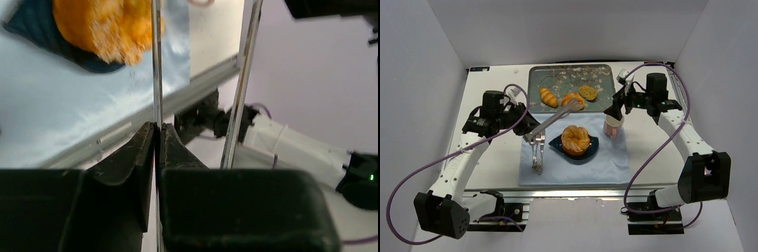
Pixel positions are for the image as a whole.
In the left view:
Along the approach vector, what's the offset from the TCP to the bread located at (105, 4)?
17.1 cm.
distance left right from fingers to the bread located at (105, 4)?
6.4 cm to the left.
